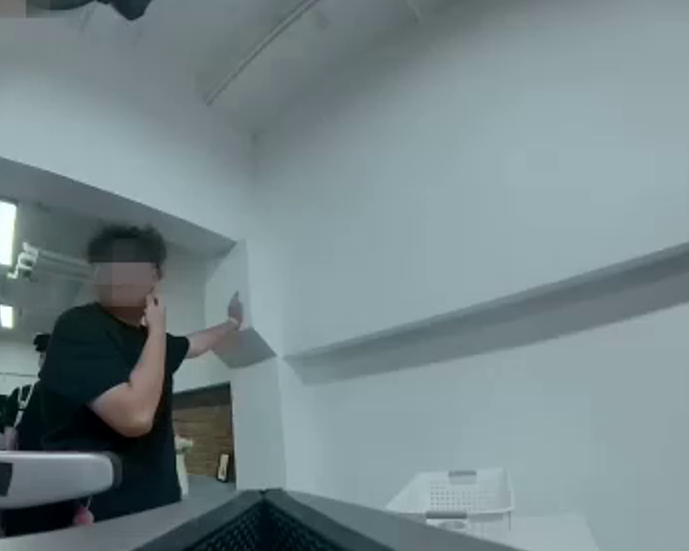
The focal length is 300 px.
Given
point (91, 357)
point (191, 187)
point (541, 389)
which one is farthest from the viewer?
point (191, 187)

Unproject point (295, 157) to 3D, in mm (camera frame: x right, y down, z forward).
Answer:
(-264, -698, 1767)

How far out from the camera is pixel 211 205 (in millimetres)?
1537

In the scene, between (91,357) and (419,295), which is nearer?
(91,357)

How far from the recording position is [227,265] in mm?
1591

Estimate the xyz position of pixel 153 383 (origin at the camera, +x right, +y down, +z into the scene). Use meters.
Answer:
(-0.501, 0.275, 0.657)

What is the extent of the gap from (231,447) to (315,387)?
2.780ft

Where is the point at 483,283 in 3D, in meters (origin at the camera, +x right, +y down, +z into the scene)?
(0.461, 0.015, 1.013)

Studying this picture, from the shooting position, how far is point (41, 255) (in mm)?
2053

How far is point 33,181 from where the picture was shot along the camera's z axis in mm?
852

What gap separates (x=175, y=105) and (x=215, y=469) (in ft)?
7.985

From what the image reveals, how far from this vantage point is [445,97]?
4.230 feet

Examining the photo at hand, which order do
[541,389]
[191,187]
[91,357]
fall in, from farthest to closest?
[191,187] > [541,389] > [91,357]

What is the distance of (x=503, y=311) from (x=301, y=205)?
1080 mm

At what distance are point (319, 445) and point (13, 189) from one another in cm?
187.1

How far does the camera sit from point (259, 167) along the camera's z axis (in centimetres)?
197.0

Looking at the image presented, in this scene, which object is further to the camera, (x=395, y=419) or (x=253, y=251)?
(x=253, y=251)

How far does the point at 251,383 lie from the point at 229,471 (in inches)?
29.50

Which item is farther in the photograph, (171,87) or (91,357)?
(171,87)

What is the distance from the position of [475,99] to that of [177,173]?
1.405 meters

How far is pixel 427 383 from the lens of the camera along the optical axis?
3.798 ft

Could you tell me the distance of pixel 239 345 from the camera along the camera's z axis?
1.441 m

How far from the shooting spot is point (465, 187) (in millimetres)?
1141
